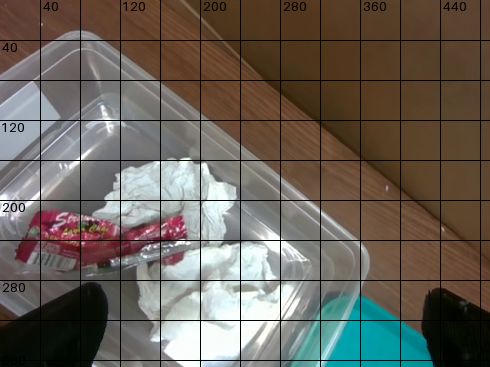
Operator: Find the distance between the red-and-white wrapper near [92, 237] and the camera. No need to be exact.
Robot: 29 centimetres.
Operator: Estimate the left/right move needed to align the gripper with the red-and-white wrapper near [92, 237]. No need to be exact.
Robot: Left by 16 centimetres.
